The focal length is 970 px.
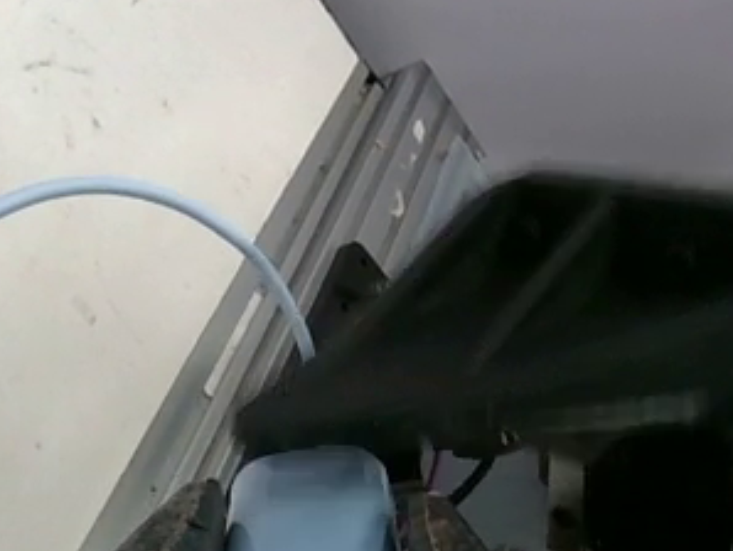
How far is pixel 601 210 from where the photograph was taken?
16.6 cm

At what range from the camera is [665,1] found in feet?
2.164

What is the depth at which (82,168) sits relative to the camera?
1.501ft

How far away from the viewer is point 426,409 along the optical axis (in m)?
0.137

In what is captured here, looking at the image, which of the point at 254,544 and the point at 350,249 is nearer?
the point at 254,544

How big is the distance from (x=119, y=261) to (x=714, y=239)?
13.85 inches

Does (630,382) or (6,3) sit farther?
(6,3)

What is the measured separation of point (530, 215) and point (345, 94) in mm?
497

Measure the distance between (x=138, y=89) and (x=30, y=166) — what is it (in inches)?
3.47

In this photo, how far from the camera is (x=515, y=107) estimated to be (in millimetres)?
745

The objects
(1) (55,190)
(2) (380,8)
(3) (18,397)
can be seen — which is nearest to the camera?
(3) (18,397)

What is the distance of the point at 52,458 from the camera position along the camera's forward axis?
39.9 cm

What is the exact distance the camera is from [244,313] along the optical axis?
52.0 cm

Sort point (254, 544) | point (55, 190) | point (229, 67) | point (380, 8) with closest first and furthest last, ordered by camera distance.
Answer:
1. point (254, 544)
2. point (55, 190)
3. point (229, 67)
4. point (380, 8)

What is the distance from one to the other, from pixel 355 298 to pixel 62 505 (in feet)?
0.796

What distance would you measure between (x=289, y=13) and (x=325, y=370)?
0.518m

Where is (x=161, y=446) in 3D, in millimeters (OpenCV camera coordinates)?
(-97, 81, 450)

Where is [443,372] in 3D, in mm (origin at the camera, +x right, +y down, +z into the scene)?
(11, 14, 139)

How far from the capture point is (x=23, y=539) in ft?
1.239

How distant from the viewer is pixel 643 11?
26.29 inches

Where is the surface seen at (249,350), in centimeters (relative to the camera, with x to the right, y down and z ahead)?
(-6.3, 4.1, 51.6)

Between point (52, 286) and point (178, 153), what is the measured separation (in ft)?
0.382
